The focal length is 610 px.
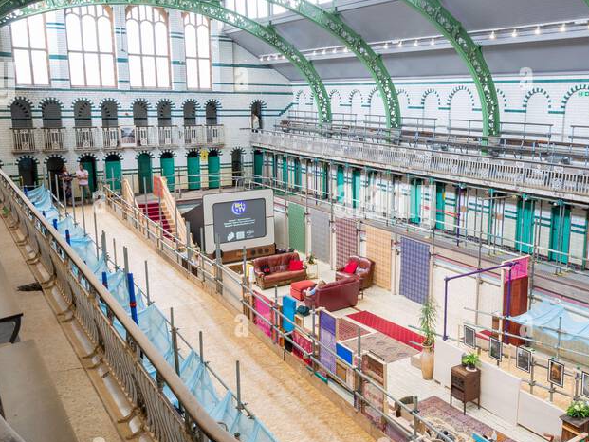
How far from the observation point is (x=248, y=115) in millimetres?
40521

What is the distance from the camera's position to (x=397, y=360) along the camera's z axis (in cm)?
1331

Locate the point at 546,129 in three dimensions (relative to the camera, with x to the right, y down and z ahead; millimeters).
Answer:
(9505, -3455, 21992)

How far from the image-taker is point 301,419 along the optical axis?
9710 mm

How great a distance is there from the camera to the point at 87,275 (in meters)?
5.39

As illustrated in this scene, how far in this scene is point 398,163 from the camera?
2442 centimetres

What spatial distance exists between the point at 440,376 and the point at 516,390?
202cm

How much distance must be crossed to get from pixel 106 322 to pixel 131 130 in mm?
32680

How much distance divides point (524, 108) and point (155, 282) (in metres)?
15.3

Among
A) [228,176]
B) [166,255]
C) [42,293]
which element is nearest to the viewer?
[42,293]

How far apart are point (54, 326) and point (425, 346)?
7930 millimetres

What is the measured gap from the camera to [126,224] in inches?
998

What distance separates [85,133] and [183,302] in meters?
23.2

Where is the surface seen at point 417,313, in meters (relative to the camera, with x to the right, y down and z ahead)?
(3.65, 2.72, 17.49)

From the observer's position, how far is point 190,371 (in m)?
9.27

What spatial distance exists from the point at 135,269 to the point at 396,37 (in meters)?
15.8

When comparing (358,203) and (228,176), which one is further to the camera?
(228,176)

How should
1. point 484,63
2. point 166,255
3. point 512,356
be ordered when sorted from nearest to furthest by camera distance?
point 512,356, point 166,255, point 484,63

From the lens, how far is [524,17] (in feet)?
65.2

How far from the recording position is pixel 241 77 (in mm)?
40249

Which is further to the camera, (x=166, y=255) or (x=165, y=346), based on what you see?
(x=166, y=255)

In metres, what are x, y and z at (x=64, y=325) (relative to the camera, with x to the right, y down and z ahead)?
(-2.38, 1.12, 6.87)

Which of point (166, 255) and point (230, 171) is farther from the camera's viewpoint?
point (230, 171)
